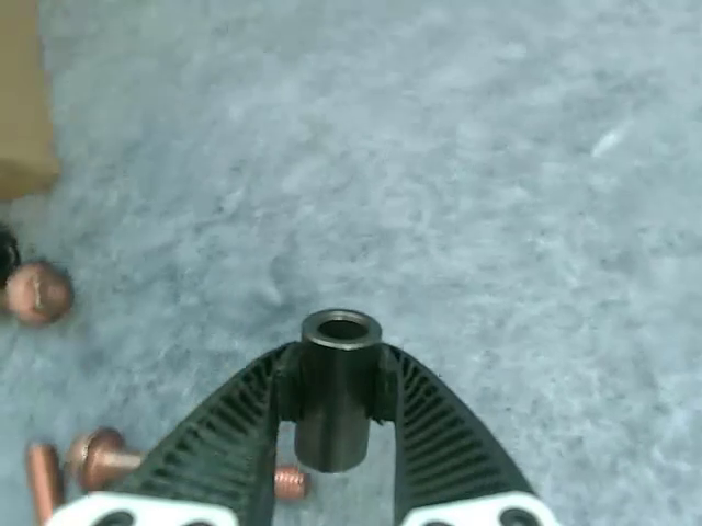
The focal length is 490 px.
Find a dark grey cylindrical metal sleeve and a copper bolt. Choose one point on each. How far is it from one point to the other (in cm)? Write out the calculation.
Dark grey cylindrical metal sleeve: pixel (344, 382), depth ≈ 10.9 cm
Copper bolt: pixel (42, 457), depth ≈ 16.3 cm
Difference in the image plane ≈ 10.9 cm
Depth difference = 16.3 - 10.9 = 5.4 cm
Distance = √(difference in the image plane² + depth difference²) = √(10.9² + 5.4²) = 12.2 cm
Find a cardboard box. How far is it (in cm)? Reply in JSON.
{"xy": [27, 158], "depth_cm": 16.2}
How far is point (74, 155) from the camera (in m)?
0.176
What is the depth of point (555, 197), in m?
0.141
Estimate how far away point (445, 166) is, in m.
0.149
